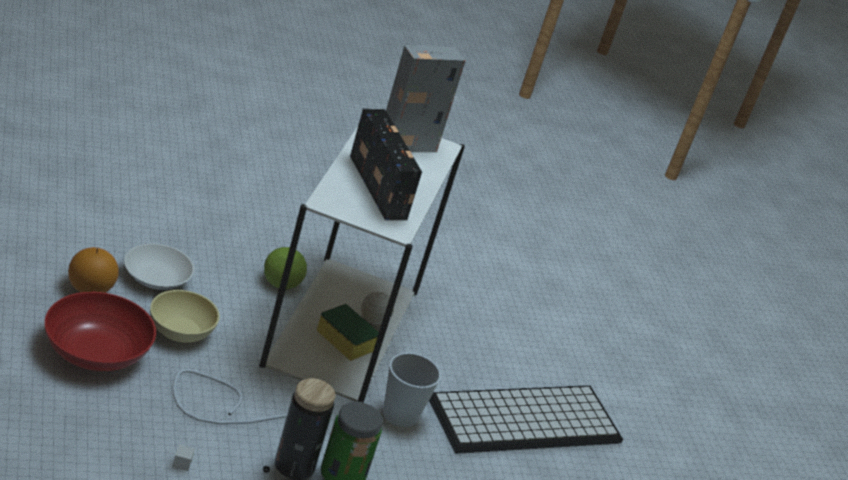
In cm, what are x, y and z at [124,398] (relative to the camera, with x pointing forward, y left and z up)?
(225.4, 44.4, -23.5)

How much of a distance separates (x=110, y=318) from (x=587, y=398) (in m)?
0.79

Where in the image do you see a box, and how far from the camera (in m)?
(424, 94), 2.368 m

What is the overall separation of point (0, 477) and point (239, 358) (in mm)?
458

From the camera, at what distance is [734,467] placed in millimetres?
2496

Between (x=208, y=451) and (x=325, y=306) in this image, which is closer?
(x=208, y=451)

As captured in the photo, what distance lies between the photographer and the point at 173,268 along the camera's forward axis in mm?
2531

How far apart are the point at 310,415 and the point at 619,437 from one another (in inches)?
22.94

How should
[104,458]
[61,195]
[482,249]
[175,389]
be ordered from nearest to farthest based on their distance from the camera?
[104,458]
[175,389]
[61,195]
[482,249]

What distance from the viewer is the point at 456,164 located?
8.221ft

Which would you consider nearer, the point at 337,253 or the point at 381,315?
the point at 381,315

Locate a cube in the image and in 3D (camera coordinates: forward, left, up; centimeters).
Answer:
(183, 457), at (215.2, 34.1, -30.8)

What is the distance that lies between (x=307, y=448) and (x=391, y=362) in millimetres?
231

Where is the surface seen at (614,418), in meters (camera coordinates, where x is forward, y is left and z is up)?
(2.520, -0.316, -0.296)

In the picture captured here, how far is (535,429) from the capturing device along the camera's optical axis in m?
2.42

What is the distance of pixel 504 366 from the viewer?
2557 mm

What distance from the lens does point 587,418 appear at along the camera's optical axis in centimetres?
247.8

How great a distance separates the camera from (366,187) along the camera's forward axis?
7.584ft

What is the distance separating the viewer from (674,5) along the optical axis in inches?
158.62
